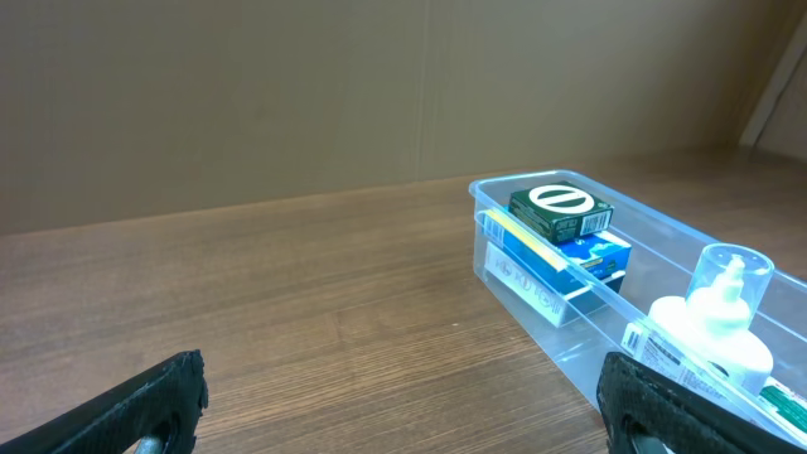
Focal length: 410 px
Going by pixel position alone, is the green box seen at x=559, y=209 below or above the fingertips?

Above

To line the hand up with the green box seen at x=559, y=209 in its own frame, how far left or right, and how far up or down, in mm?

Right: 133 millimeters, down: 68 millimeters

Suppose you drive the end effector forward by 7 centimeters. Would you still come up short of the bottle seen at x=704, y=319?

Yes

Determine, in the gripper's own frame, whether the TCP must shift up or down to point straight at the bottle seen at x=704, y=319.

Down

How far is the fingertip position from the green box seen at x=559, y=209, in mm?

Approx. 292 millimeters

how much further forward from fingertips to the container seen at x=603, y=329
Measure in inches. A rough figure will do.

Approx. 5 inches

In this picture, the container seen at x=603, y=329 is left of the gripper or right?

Right

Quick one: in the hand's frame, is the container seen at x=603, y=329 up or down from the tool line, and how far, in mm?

Down: 102 millimeters

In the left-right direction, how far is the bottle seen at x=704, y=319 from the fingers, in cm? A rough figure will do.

Right: 16 centimeters

